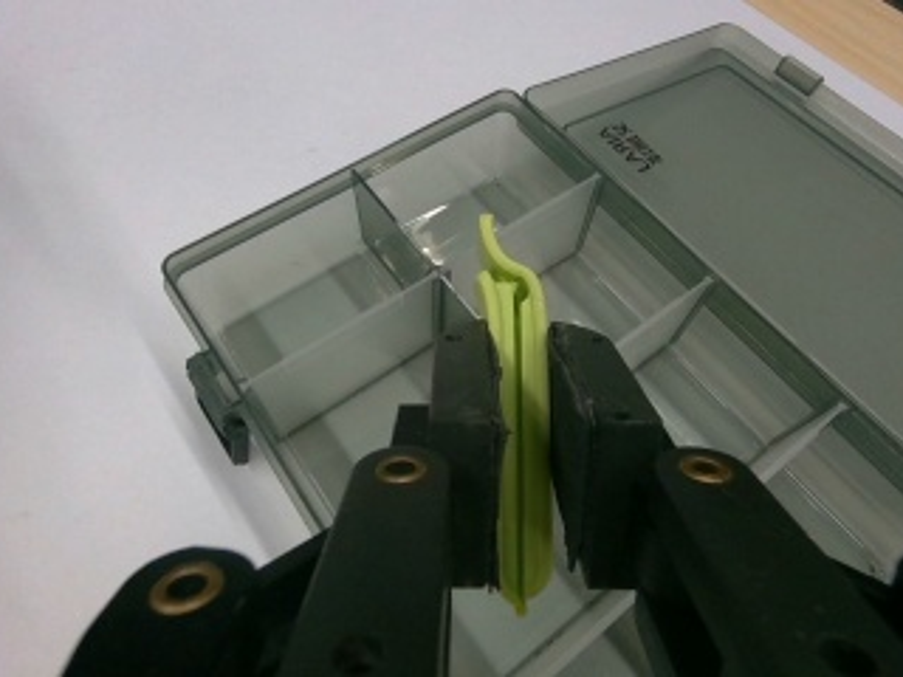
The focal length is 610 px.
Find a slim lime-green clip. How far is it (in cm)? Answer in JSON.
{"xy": [506, 286], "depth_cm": 9.0}
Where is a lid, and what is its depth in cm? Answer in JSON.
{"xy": [881, 263], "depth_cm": 22.7}
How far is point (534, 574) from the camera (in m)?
0.084
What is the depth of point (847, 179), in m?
0.247
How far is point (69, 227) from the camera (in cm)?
23.1
